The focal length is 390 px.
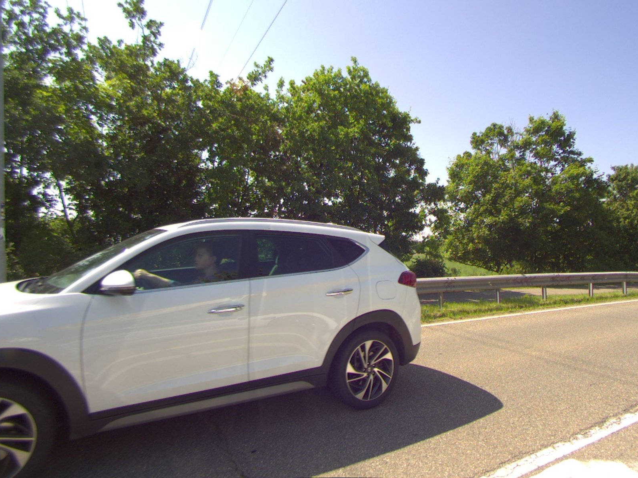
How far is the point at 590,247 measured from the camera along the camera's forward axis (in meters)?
22.3

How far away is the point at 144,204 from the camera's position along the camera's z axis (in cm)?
1090

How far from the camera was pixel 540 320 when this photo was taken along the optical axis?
7.53 meters

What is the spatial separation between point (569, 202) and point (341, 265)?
2252 cm

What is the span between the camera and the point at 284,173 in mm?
12775

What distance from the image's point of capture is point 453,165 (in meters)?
22.1

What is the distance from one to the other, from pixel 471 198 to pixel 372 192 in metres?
10.8

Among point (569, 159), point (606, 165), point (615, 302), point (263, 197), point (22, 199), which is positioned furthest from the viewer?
point (606, 165)

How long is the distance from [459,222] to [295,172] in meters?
11.9

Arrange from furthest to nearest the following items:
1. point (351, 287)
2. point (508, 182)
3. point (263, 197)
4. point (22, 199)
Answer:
1. point (508, 182)
2. point (263, 197)
3. point (22, 199)
4. point (351, 287)

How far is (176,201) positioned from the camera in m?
12.7

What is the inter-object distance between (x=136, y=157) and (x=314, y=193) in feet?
17.2

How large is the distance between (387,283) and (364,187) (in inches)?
387

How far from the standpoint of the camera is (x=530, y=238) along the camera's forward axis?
19356mm

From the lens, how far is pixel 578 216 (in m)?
20.7

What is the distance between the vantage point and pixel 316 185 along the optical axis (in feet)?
42.1

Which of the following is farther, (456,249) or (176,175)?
(456,249)

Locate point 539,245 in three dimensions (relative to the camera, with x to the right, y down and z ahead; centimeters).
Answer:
(1180, 33, 2036)

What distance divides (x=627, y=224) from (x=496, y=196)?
39.7 feet

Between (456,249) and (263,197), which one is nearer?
(263,197)

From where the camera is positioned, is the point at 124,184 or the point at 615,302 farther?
the point at 124,184

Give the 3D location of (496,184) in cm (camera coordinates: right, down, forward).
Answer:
(913, -270, 1968)

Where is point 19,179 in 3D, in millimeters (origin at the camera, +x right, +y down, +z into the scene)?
(-8069, -1540, 11129)
